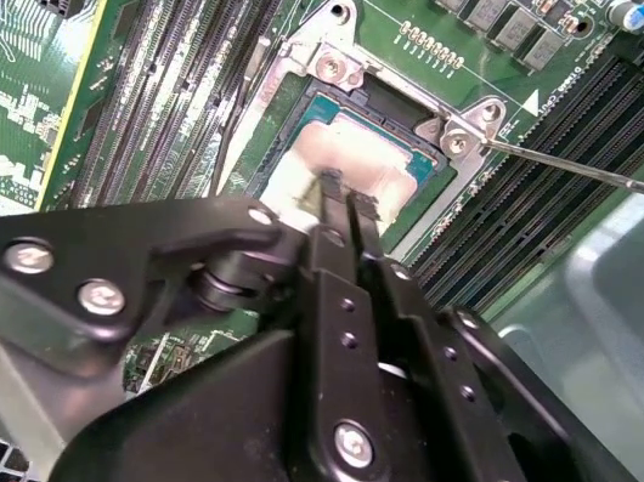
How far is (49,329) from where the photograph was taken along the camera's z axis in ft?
0.203

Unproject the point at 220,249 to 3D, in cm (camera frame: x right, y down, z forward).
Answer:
(-2.1, 0.2, 9.7)

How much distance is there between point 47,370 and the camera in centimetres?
6.4

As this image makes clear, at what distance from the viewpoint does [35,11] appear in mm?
131

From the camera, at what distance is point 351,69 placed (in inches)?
5.47

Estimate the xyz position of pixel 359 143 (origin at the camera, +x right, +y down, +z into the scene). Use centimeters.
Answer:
(1.1, -3.0, 15.0)

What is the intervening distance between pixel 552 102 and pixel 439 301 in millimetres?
84

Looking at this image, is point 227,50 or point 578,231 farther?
point 578,231

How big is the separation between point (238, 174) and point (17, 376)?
4.20 inches

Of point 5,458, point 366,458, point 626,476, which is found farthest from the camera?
point 5,458

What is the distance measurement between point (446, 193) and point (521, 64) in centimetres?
4.5

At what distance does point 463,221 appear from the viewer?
0.175m

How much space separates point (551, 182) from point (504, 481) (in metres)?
0.122

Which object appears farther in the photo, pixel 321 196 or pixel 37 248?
pixel 321 196

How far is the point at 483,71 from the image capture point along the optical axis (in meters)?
0.146

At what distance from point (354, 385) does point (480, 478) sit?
2.1 cm

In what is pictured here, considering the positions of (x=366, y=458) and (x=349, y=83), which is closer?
(x=366, y=458)

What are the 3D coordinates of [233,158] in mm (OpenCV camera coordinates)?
(-29, -27, 157)

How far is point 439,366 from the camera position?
3.50 inches

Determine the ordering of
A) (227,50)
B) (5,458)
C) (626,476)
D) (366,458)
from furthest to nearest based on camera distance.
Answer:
(5,458)
(227,50)
(626,476)
(366,458)

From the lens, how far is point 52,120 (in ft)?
0.490

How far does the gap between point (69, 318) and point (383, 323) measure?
0.215 ft

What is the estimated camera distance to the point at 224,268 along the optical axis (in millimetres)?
102
